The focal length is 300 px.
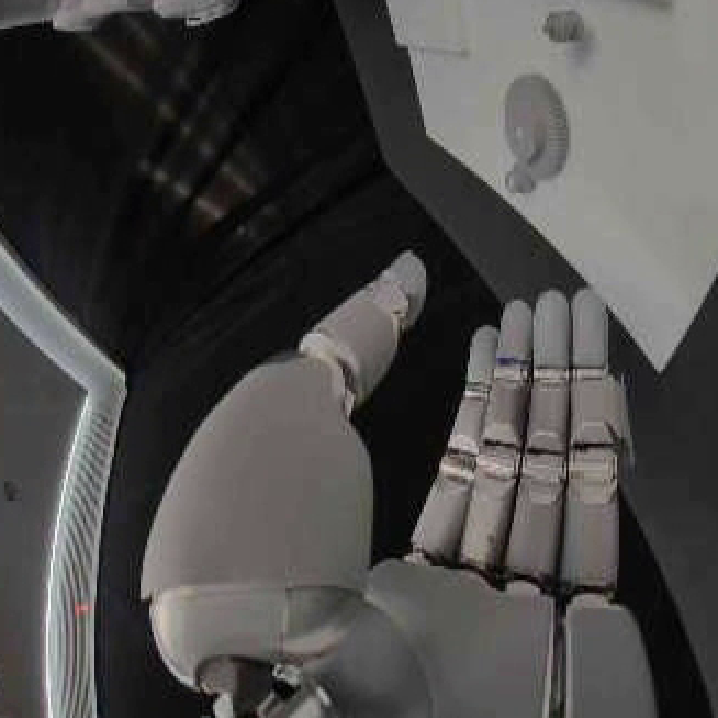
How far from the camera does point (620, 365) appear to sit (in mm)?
187

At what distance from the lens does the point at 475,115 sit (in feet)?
0.851

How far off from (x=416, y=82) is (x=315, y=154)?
1.258 meters

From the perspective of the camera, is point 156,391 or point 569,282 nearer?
point 569,282

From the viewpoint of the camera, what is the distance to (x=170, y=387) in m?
1.430

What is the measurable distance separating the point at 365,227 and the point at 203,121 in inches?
34.56

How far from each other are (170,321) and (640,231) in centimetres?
214.6

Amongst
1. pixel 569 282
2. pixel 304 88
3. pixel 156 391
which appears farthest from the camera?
pixel 156 391

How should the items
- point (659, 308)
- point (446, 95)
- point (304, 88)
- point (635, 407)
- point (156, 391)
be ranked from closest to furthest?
point (659, 308)
point (635, 407)
point (446, 95)
point (304, 88)
point (156, 391)

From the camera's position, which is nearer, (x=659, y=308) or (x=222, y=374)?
(x=659, y=308)

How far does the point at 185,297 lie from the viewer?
1740mm

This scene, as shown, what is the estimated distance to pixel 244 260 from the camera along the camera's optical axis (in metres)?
1.741

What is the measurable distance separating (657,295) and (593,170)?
75mm

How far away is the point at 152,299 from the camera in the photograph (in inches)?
64.31

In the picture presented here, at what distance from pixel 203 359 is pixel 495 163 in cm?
149.2

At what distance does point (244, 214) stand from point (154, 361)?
34.80 inches

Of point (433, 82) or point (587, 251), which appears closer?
point (587, 251)

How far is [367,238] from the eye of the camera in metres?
1.402

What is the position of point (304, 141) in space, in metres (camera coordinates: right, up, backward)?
(-0.294, 0.879, -1.385)

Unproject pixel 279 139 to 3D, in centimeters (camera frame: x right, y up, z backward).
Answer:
(-40.4, 86.4, -133.2)

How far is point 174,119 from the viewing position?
1.060 m

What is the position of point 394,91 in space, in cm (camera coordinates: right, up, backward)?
(5.3, 39.5, -47.4)

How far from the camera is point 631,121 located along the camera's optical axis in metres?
0.097
